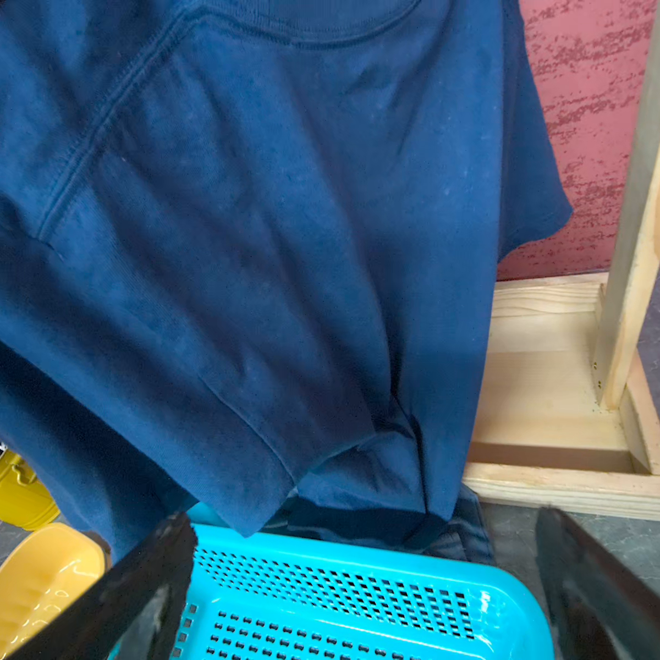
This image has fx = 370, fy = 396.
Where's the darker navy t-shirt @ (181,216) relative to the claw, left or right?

left

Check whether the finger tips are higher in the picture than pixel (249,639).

yes

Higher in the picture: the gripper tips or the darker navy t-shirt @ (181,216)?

the darker navy t-shirt @ (181,216)

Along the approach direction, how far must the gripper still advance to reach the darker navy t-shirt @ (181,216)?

~4.3 in

